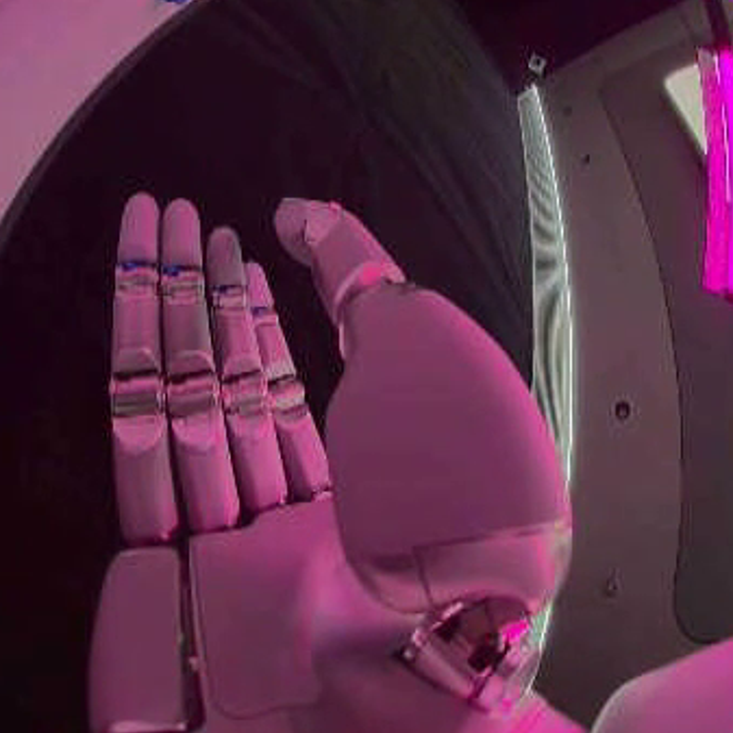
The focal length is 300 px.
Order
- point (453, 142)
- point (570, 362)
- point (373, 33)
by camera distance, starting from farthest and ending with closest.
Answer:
1. point (570, 362)
2. point (453, 142)
3. point (373, 33)

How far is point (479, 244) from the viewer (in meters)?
1.24

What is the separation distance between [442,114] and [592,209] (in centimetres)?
122.1

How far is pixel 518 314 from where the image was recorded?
1516 mm

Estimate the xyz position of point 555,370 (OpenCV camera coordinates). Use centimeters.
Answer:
(108.4, 4.3, 150.3)

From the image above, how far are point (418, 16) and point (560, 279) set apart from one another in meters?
1.50

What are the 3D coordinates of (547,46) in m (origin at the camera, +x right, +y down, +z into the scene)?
(1.637, -2.111, 1.641)

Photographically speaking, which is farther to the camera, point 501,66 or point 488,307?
point 501,66

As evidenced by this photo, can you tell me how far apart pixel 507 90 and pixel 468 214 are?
1.68m

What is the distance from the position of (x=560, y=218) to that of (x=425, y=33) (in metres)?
1.33

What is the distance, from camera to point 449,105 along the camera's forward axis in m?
1.17

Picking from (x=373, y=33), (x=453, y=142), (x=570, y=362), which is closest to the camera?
(x=373, y=33)

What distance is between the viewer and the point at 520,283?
1.57 metres

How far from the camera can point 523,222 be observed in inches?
66.26

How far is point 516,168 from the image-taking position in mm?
1723

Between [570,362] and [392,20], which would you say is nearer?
[392,20]

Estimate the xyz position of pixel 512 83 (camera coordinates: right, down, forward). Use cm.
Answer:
(142.4, -203.8, 203.1)

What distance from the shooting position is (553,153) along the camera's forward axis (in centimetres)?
181.4

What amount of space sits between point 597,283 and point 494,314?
2.745 feet

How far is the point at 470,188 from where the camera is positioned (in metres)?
1.22

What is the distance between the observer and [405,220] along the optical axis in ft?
2.96

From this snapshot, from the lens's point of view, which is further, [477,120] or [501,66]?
[501,66]

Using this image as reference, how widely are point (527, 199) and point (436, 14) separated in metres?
1.18
